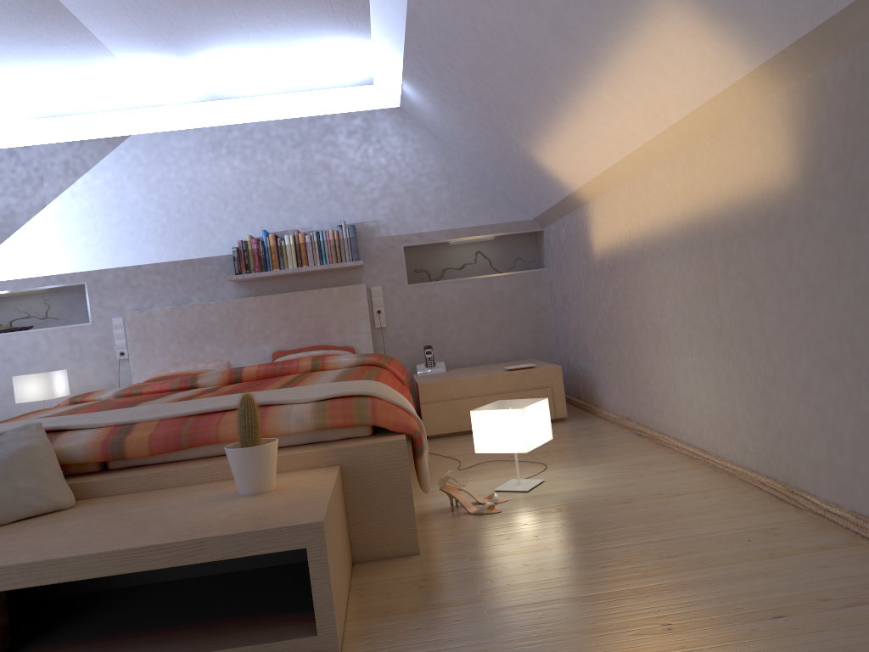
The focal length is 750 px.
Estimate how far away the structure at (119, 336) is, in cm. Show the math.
Endpoints: (117, 317), (122, 359)
True span ≈ 28.9 cm
Span in pixels = √((122 - 117)² + (359 - 317)²) = 42 px
Depth = focal length × true span / span in pixels = 750 × 28.9 / 42 = 516.1 cm
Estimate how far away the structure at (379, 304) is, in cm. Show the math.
Endpoints: (376, 286), (381, 327)
True span ≈ 29.1 cm
Span in pixels = √((381 - 376)² + (327 - 286)²) = 41 px
Depth = focal length × true span / span in pixels = 750 × 29.1 / 41 = 532.3 cm
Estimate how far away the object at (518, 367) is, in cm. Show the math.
Endpoints: (504, 368), (535, 365)
True span ≈ 19.3 cm
Span in pixels = √((535 - 504)² + (368 - 365)²) = 31 px
Depth = focal length × true span / span in pixels = 750 × 19.3 / 31 = 466.9 cm
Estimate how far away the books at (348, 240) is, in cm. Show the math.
Endpoints: (346, 225), (351, 261)
True span ≈ 24.9 cm
Span in pixels = √((351 - 346)² + (261 - 225)²) = 36 px
Depth = focal length × true span / span in pixels = 750 × 24.9 / 36 = 518.8 cm
